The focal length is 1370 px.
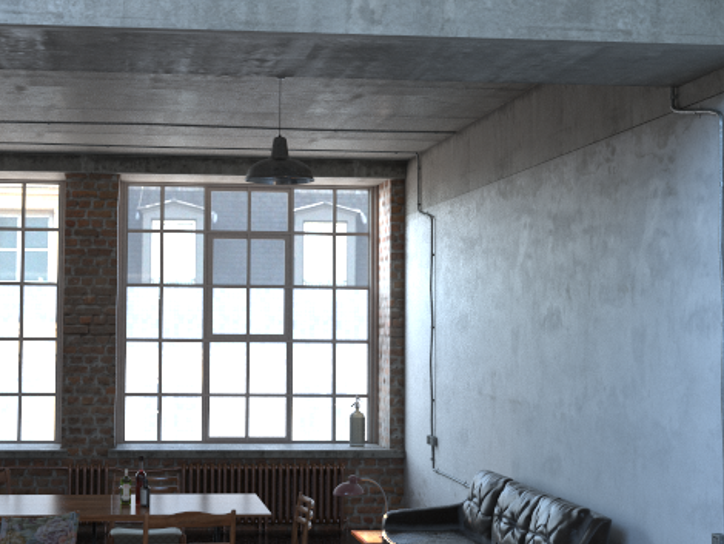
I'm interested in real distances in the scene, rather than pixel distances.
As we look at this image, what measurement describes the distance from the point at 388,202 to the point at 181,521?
7.04 m

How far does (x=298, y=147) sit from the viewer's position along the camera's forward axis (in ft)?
44.4

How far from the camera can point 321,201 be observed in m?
15.3

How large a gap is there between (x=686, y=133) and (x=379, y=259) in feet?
26.1

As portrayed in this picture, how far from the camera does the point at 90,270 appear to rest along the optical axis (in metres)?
14.1

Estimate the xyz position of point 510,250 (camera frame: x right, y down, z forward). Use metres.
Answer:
(1.15, -0.17, 10.71)

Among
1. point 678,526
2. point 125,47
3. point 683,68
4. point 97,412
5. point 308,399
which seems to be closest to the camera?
point 125,47

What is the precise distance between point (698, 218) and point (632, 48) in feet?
3.92

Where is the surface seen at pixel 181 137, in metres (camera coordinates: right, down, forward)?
(-1.72, -1.27, 12.86)

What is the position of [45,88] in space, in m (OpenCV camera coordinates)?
(-2.39, -1.39, 10.17)

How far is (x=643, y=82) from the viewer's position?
740cm

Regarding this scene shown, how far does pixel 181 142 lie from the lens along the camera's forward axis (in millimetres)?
13182

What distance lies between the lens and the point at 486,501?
9889 mm

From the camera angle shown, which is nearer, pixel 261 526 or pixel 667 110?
pixel 667 110

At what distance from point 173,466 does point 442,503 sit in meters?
3.01

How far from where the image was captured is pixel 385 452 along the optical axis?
14.5 meters

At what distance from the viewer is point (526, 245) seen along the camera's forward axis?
1031 cm

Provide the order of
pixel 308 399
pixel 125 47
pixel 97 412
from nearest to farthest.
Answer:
pixel 125 47
pixel 97 412
pixel 308 399

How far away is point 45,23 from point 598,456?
4.63 m

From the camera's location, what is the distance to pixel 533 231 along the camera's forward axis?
10.1 metres

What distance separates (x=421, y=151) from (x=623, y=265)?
226 inches

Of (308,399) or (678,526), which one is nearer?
(678,526)
